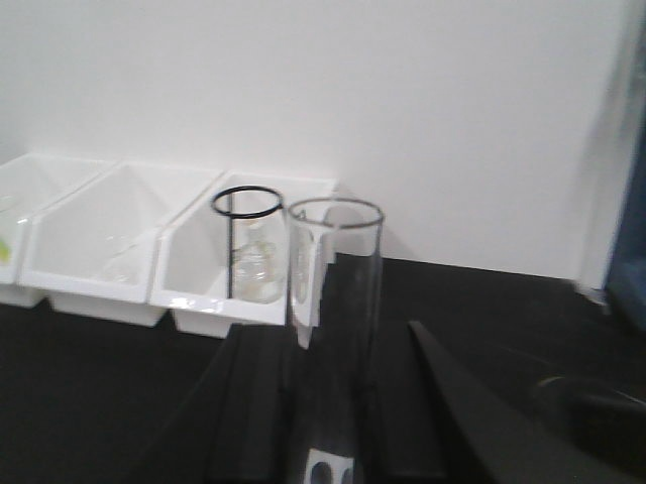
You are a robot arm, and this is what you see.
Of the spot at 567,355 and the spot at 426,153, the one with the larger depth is the spot at 426,153.
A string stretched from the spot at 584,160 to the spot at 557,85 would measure 96 millimeters.
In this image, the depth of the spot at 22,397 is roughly 483 millimeters.
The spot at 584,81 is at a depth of 550 millimeters.
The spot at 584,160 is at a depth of 587 millimeters.
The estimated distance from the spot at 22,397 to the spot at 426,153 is 507 millimeters.
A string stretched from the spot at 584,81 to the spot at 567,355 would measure 296 millimeters.
